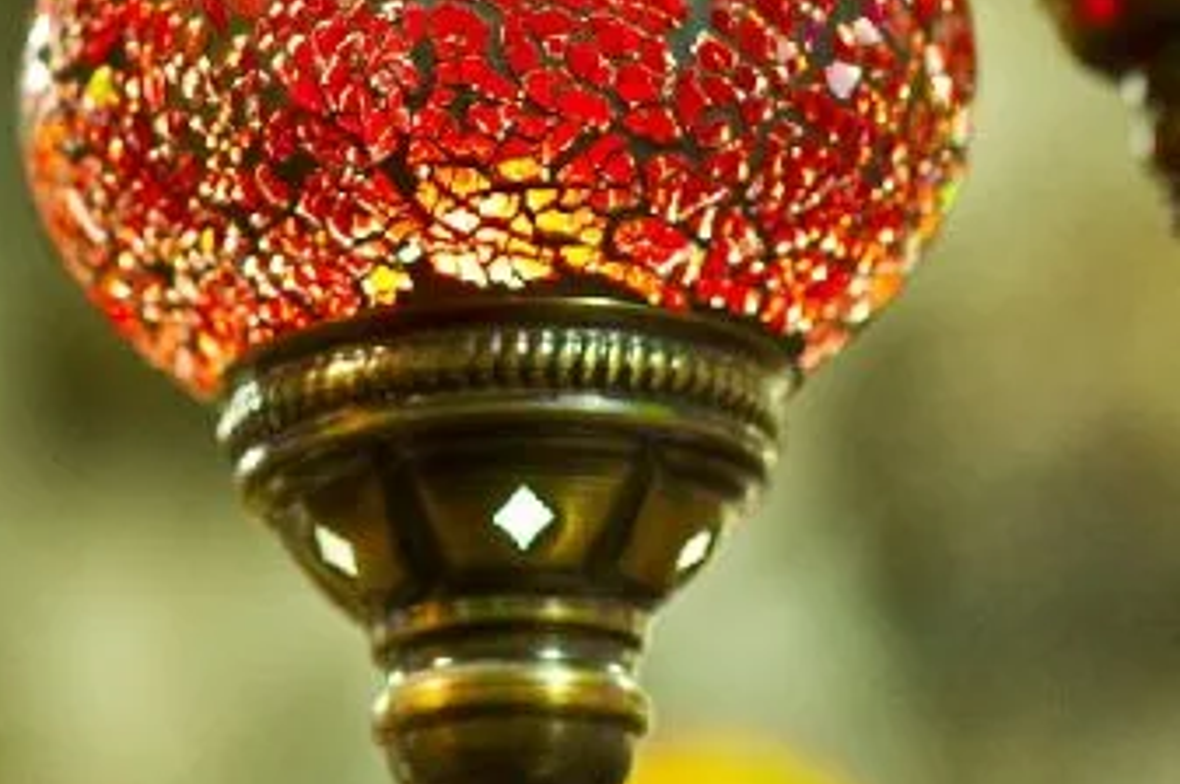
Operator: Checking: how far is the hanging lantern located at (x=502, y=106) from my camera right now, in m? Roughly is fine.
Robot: 1.62 metres
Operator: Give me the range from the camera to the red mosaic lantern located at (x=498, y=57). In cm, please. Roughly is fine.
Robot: 163 centimetres
